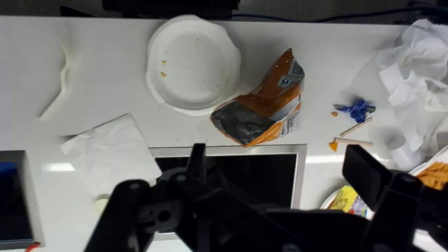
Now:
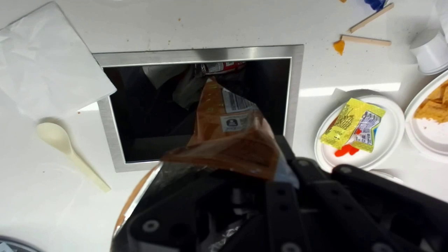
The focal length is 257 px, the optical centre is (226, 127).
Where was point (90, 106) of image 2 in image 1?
hidden
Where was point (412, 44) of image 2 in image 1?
[389, 145]
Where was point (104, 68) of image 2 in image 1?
[156, 158]
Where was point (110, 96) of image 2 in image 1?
[156, 178]
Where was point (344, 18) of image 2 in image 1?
[336, 127]
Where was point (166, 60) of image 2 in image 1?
hidden
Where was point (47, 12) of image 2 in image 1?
[123, 120]
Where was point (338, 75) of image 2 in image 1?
[334, 166]
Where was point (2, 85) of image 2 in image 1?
[77, 169]
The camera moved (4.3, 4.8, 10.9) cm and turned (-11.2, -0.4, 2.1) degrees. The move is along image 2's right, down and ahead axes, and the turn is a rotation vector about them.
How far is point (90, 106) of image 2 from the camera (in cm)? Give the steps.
In image 1: hidden, so can't triangulate
Depth ~ 35.7 cm
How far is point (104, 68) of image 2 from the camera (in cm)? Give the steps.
In image 1: (156, 158)
Lens distortion: small
Corrected for the turn = (156, 158) rotated by (11.2, 0.4, -2.1) degrees = (159, 110)
Disparity in x = 159 - 104 = 55 px
Pixels from centre = 159 - 226 = -67 px
Depth = (focal length * move right - pixels from centre * move ahead) / disparity = (257 * 4.3 - (-67) * 10.9) / 55 = (1105.1 - (-730.3)) / 55 = 1835.4 / 55 = 33.4 cm
